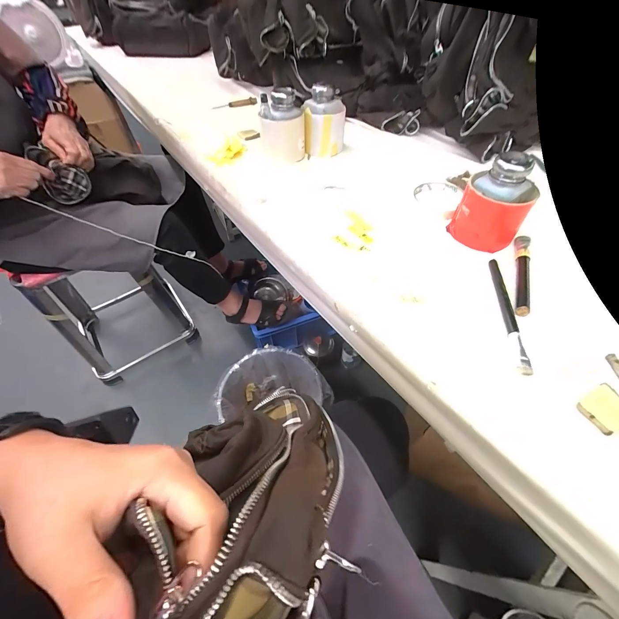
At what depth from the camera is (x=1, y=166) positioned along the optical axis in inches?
20.37

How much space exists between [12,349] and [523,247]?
1.88 m

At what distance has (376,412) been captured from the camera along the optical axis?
491 millimetres

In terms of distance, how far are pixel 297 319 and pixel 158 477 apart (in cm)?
89.7

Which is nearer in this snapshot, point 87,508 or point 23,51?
point 87,508

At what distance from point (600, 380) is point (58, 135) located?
3.108 ft

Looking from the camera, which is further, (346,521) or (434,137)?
(434,137)

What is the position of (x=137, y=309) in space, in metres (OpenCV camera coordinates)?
(-0.788, 0.001, 1.369)

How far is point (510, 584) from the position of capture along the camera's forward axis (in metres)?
0.42

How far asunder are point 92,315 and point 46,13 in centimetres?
133.4

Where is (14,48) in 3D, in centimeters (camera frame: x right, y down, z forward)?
(-63.7, -56.4, 64.7)

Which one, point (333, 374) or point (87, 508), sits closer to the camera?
point (87, 508)

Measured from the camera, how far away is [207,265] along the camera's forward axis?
0.83 m

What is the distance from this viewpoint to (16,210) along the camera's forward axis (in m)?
0.58

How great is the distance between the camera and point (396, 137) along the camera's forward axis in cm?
61.2

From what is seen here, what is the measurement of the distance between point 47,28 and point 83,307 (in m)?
1.33

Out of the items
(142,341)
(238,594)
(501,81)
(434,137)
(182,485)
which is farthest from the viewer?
(142,341)

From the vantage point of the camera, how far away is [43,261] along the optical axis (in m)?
0.69

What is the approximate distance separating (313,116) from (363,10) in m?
0.28

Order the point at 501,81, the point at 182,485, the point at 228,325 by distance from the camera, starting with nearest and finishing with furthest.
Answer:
1. the point at 182,485
2. the point at 501,81
3. the point at 228,325

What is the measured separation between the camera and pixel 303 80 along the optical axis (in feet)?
2.34

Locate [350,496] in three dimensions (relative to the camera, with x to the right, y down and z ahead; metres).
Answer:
(0.053, 0.241, 0.387)

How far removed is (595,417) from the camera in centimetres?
24.4
